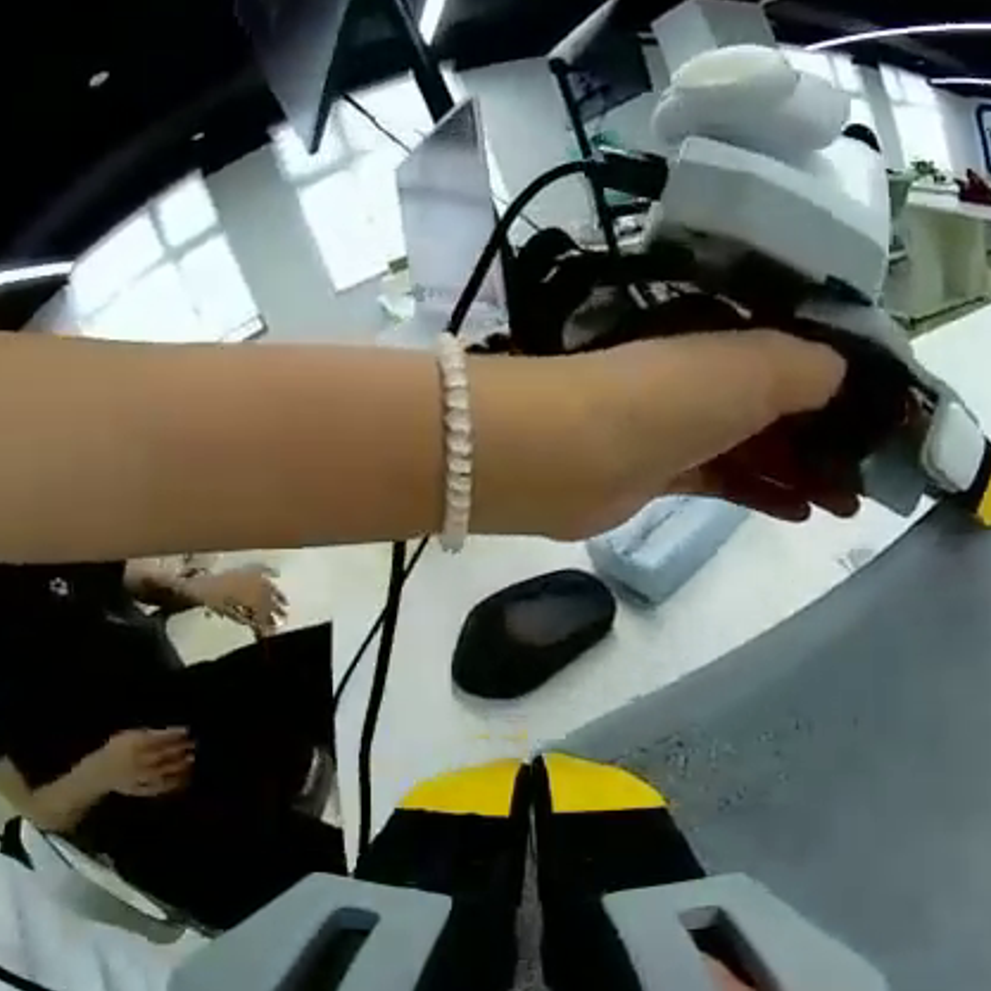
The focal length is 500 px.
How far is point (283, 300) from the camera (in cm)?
364.4
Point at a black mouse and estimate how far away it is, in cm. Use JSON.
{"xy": [524, 633], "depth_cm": 27.2}
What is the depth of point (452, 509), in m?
0.11
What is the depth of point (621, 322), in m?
0.14
